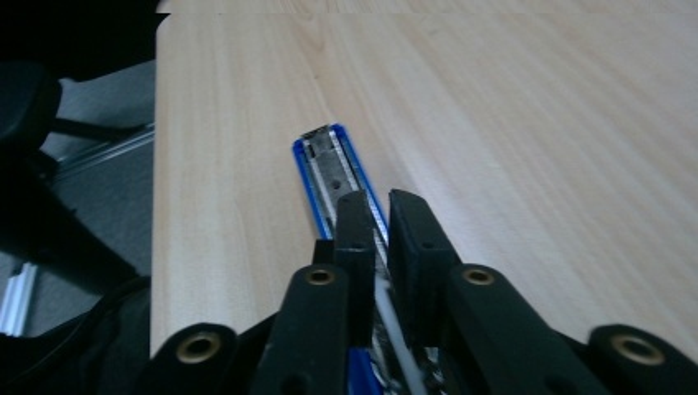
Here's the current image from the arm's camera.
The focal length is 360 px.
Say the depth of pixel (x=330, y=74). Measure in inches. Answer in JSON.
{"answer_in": 9.1}
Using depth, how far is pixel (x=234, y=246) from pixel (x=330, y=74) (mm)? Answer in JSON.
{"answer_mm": 124}
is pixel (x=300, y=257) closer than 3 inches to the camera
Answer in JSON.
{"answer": false}
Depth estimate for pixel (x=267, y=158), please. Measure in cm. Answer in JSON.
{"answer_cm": 20.6}
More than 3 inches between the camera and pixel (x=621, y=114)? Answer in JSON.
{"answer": true}
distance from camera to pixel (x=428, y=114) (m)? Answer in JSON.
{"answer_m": 0.195}
